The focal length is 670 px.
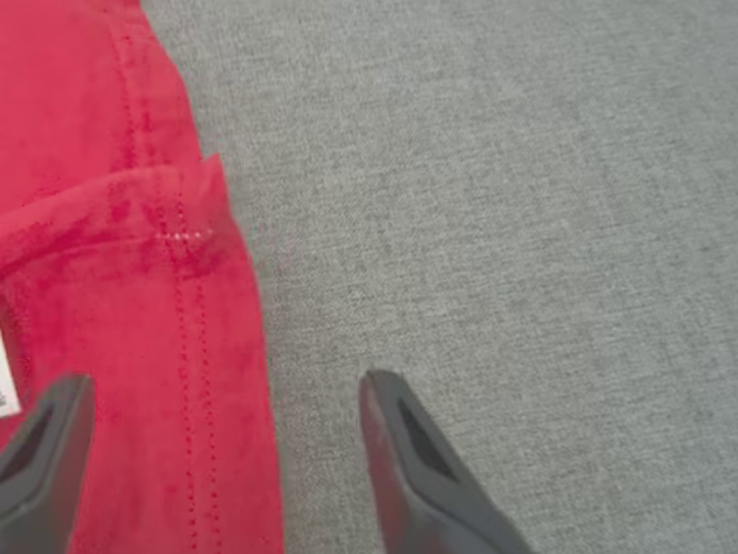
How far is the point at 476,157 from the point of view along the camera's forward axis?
0.625 ft

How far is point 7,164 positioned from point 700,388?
0.179m

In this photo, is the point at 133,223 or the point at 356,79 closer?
the point at 133,223

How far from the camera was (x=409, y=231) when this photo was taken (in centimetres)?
17.6

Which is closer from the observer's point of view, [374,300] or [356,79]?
[374,300]

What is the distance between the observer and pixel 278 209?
174 millimetres

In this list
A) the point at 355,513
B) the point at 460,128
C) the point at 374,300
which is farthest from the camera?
the point at 460,128

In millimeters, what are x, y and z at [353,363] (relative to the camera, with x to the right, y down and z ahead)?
(-3, 20, 157)

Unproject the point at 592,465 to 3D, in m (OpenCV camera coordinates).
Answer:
(0.049, 0.042, 0.153)

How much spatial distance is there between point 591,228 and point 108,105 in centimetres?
12.9

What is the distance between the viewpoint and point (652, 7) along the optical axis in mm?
231

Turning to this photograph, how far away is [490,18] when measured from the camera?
0.219 m

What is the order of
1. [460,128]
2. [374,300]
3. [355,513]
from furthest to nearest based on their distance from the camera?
[460,128], [374,300], [355,513]

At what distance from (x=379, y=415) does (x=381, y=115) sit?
0.113 m

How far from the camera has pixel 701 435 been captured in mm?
160

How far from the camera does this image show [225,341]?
0.490 ft

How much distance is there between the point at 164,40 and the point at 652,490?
17.5cm

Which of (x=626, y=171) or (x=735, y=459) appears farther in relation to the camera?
(x=626, y=171)

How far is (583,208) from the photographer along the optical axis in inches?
7.34

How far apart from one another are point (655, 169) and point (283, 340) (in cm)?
11.1

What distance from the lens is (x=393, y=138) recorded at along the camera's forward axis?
0.624 ft

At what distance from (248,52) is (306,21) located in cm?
2.1

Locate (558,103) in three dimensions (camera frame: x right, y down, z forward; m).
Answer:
(0.051, -0.047, 0.204)
